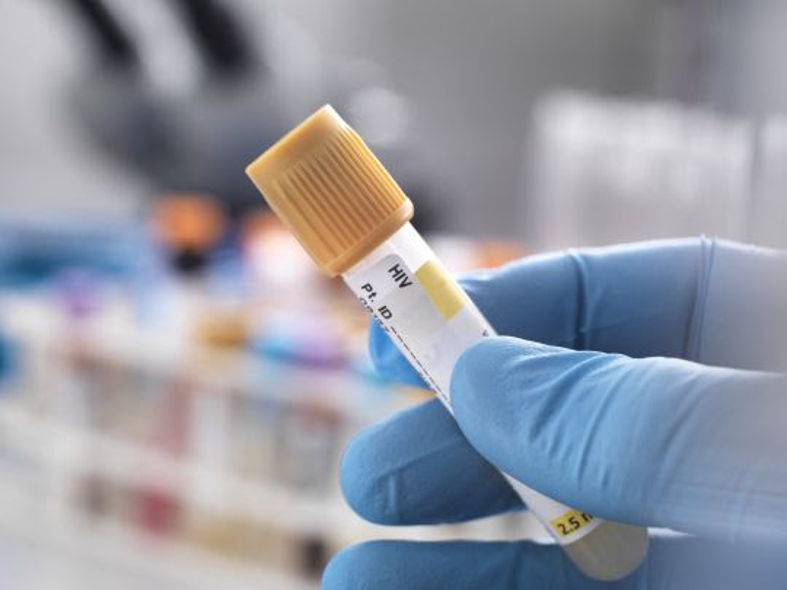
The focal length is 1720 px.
**Question:** Distance from the ribbed cap at (331, 191) to the plastic test tube at (404, 290)? Roughly is fine.
**Answer:** about 2 cm

**Question:** What's the distance from my viewpoint to the white label on tube at (440, 345)? Roughly is fine.
**Answer:** about 26 cm

**Question:** Tell me how far into the scene the plastic test tube at (404, 290) sits, measured from the camera. Roughly is fine.
**Answer:** about 26 cm

**Question:** What's the distance to the ribbed cap at (331, 191) from the camera position? Roughly is fine.
**Answer:** about 26 cm

